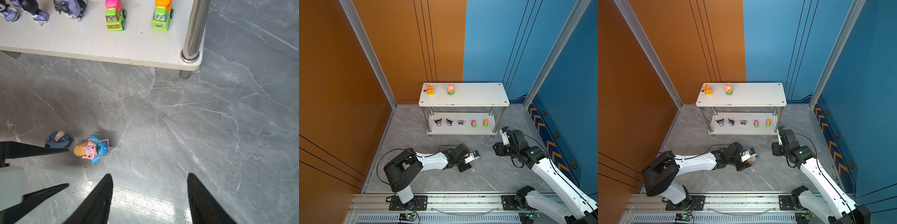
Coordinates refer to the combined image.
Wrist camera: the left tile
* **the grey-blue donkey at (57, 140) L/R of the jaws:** Left.
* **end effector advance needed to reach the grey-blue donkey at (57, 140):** 143 millimeters.
